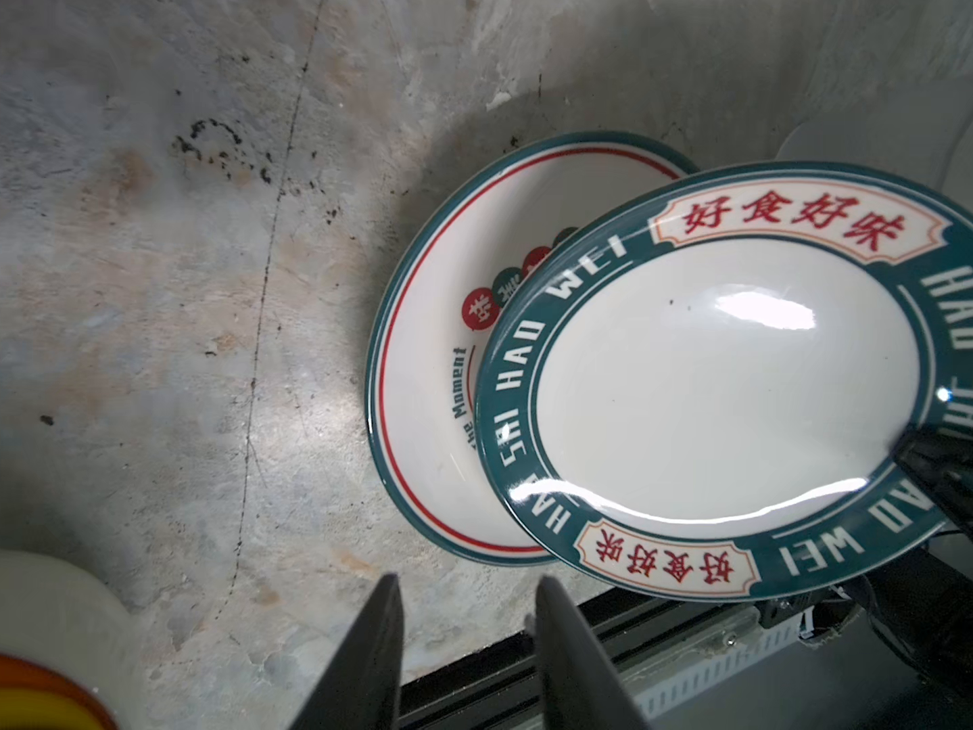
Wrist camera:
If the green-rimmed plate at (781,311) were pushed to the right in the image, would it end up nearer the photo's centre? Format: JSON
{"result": "no"}
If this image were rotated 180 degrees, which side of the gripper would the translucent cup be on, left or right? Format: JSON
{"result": "left"}
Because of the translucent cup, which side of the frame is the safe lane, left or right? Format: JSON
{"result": "left"}
